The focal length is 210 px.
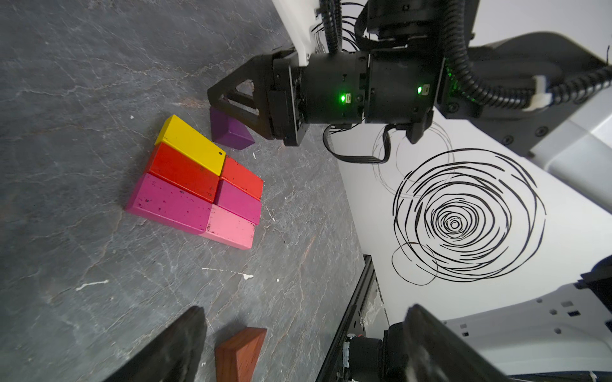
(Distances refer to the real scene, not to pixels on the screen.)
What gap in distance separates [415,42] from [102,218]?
25.9 centimetres

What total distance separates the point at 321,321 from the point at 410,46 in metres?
0.369

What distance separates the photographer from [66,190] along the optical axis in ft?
0.453

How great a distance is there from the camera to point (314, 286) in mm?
363

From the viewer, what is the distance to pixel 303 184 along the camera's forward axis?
1.341ft

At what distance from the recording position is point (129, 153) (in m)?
0.173

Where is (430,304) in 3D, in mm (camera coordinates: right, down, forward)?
(367, 301, 616)

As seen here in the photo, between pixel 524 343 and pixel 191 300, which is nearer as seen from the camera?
pixel 191 300

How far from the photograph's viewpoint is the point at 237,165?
0.827ft

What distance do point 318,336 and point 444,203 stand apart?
0.441 meters

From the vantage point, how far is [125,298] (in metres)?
0.152

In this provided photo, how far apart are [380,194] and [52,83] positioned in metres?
0.619

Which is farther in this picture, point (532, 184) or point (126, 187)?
point (532, 184)

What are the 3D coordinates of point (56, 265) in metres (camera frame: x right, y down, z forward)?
(-0.148, 0.041, 0.128)

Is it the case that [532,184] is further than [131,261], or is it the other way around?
[532,184]

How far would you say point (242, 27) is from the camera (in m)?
0.346

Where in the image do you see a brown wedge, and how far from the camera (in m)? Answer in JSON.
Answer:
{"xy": [239, 352], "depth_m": 0.187}

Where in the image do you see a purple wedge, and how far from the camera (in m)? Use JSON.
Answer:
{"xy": [229, 130], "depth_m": 0.232}

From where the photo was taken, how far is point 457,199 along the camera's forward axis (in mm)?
537
